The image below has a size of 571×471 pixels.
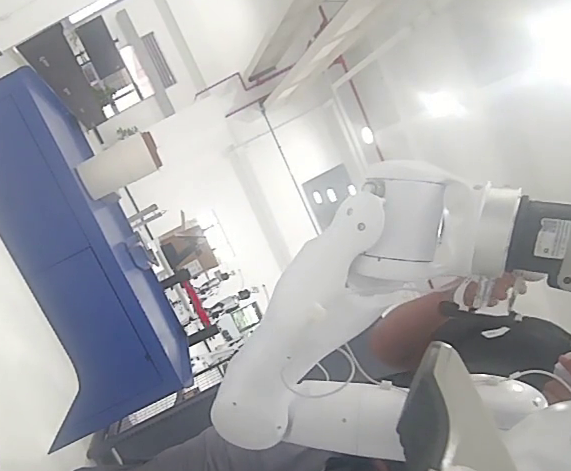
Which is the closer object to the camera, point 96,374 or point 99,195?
point 96,374

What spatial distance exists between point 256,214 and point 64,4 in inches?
154.22

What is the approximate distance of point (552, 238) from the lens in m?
0.411

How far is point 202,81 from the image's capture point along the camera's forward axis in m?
7.861

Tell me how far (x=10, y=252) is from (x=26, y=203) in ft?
0.288

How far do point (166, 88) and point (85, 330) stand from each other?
7.270 m

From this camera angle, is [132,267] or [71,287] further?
[132,267]

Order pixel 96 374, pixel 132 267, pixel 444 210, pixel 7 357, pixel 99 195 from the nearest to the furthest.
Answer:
1. pixel 444 210
2. pixel 7 357
3. pixel 96 374
4. pixel 99 195
5. pixel 132 267

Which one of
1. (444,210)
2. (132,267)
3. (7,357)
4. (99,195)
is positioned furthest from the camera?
(132,267)

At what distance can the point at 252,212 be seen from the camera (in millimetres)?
7752

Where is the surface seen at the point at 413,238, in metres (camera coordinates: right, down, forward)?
(0.108, 0.004, 0.442)

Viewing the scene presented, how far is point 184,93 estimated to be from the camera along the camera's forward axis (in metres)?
7.608

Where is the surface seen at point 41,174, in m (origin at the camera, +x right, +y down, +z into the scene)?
(-0.410, -0.110, 0.781)

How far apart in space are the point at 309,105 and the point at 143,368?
784.0 centimetres

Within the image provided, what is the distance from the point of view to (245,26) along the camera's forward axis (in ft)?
25.916

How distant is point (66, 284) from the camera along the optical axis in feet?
2.561

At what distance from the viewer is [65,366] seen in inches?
27.34

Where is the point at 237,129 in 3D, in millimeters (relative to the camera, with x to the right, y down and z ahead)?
(-745, -1601, 7680)

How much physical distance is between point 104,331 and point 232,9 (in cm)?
782.7

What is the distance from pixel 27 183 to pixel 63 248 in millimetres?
123

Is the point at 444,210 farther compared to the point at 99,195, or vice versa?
the point at 99,195

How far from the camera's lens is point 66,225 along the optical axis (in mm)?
795

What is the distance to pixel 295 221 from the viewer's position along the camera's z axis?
26.212 feet
